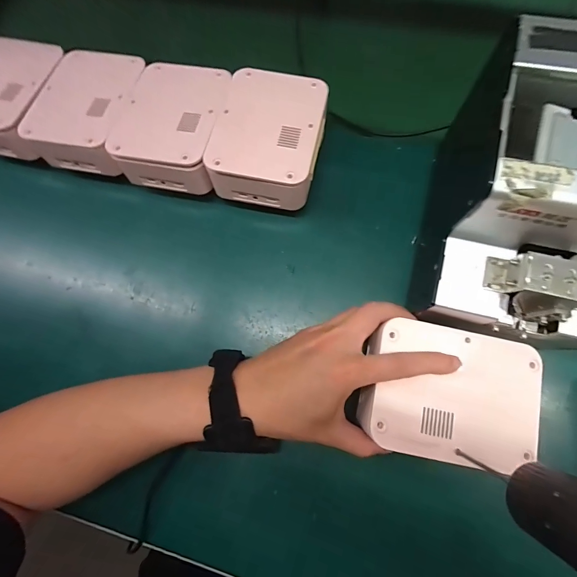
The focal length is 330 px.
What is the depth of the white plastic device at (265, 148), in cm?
32.1
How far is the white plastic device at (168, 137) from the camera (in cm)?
33.3
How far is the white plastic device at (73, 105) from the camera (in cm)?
34.7
